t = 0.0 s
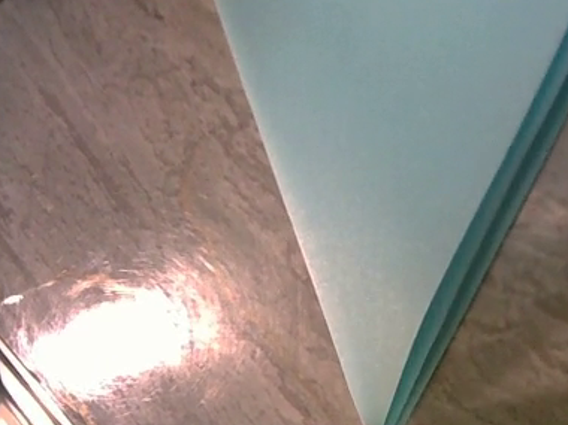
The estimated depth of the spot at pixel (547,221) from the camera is 6.1 centimetres.
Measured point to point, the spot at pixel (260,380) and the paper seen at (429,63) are 7.4 centimetres apart.
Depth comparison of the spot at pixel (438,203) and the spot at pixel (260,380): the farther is the spot at pixel (260,380).
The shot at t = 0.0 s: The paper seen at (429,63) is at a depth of 6.6 centimetres.
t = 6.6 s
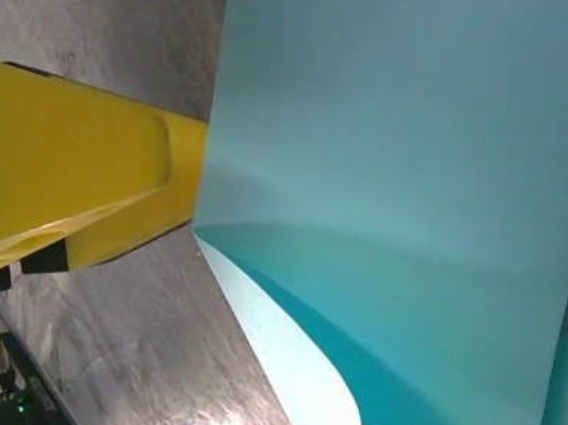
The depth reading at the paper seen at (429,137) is 11.8 centimetres.
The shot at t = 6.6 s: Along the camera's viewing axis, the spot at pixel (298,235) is 14.5 centimetres out.
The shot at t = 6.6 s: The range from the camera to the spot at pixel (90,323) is 32.6 centimetres.
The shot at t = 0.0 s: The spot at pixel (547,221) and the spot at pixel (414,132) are 1.9 centimetres apart.
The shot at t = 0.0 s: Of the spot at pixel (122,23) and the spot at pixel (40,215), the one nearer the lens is the spot at pixel (122,23).
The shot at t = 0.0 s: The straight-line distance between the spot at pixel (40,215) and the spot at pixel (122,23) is 8.4 centimetres.
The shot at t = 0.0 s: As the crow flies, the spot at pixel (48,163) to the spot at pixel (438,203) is 12.0 centimetres.
